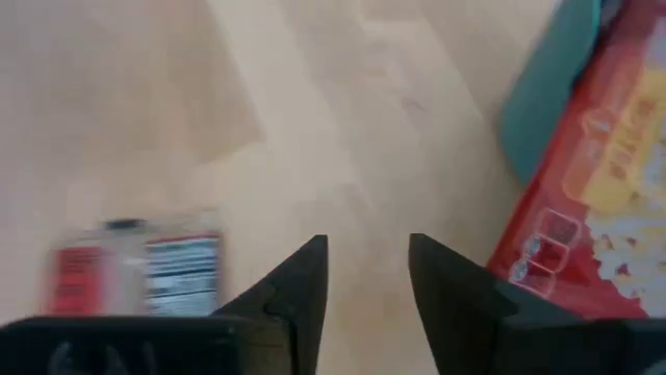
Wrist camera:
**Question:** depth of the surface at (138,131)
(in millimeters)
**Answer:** Close to 224 mm.

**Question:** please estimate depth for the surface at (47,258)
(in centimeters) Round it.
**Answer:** 21 cm from the camera.

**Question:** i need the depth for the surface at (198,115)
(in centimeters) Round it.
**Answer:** Approximately 23 cm.

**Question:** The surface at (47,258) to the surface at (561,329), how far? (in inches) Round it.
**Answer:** Close to 10 in.

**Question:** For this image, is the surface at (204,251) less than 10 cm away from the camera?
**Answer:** No.

